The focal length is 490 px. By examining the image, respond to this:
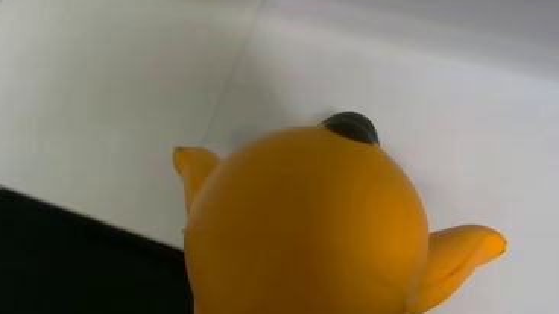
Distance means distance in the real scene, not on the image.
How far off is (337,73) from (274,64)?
3.4cm

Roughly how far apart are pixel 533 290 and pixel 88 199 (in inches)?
8.21

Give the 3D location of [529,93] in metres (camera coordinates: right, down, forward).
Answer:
(0.120, -0.030, 0.240)

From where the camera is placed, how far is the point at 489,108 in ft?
0.79

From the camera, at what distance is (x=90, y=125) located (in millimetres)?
259

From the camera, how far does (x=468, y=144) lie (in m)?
0.23

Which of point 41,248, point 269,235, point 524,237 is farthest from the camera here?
point 41,248

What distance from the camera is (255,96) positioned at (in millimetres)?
255

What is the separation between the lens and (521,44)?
0.25 m

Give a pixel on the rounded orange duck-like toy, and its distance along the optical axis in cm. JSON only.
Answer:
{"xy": [304, 252], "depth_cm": 7.6}

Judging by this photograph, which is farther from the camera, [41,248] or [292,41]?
[41,248]

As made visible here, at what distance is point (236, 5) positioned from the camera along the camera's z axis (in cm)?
27.8

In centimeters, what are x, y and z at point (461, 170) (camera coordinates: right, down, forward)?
(8.4, 0.7, 22.9)

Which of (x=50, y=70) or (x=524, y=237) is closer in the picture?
(x=524, y=237)

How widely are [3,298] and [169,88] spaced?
19.8cm

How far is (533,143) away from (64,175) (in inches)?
9.02

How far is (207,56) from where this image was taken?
0.27 meters

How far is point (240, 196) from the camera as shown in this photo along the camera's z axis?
0.274 ft
